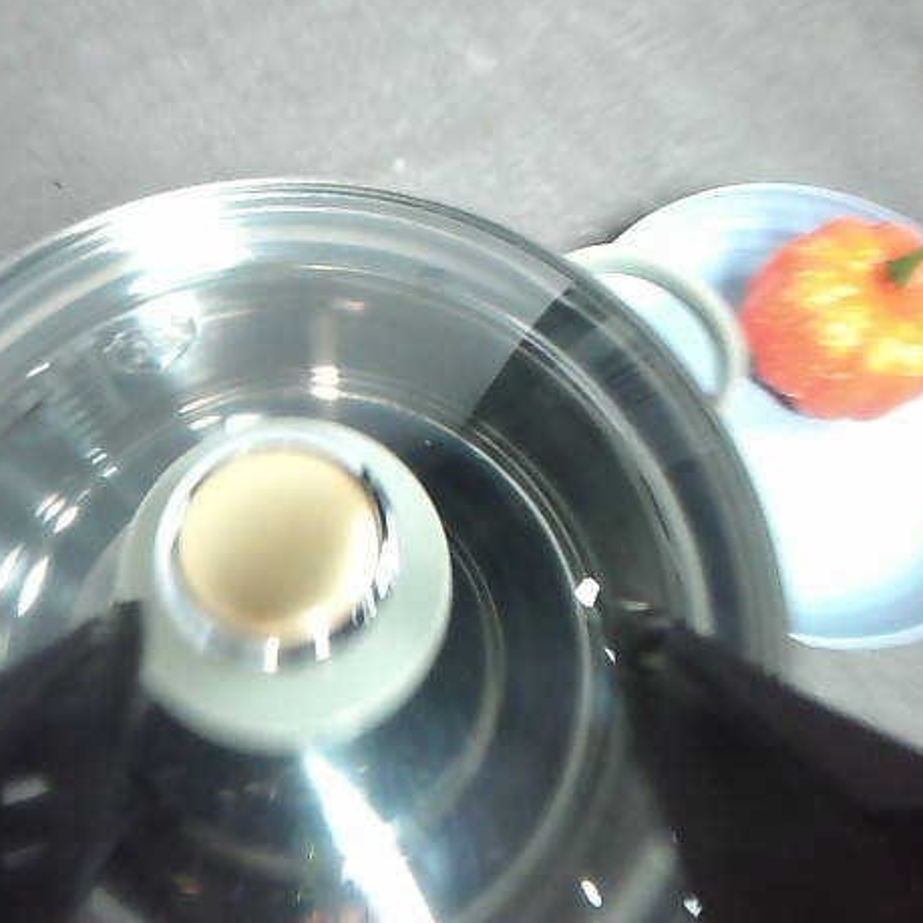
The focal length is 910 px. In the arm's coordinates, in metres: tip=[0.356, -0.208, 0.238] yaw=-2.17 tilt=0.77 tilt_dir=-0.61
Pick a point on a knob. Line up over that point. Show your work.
Knob: at (280, 545)
Spot straight below the gripper: (375, 692)
Offset right in the image ≈ -0.019 m
Offset up in the image ≈ 0.024 m
Image right, in the arm's axes = (cos(yaw), sin(yaw)) = (cos(-2.17), sin(-2.17)) = (-0.564, -0.826)
Image up, in the arm's axes = (-sin(yaw), cos(yaw)) = (0.826, -0.564)
Move = offset right · image right + offset up · image up = -0.019 · (-0.564, -0.826) + 0.024 · (0.826, -0.564) = (0.031, 0.002) m
Goal = tip + move = (0.356, -0.208) + (0.031, 0.002) = (0.387, -0.206) m
Length of the move = √(0.031² + 0.002²) = 0.031 m
Lined up to begin with (within 0.02 m)? 0.031 ≥ 0.02, so no
